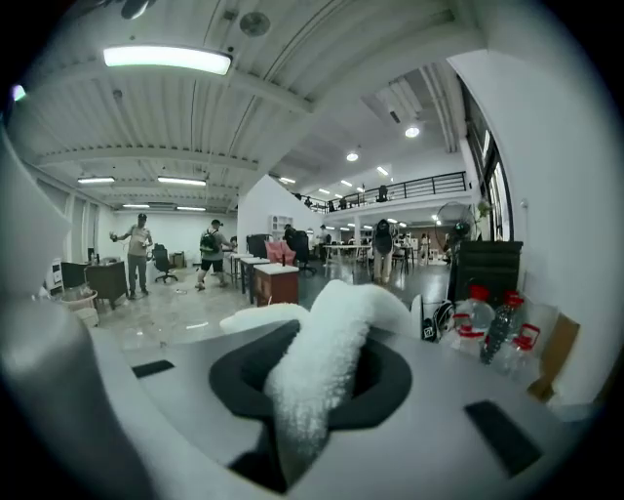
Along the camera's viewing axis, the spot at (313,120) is 1.50 meters out.
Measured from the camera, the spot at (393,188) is 5.97 meters away.
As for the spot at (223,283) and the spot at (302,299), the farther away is the spot at (223,283).
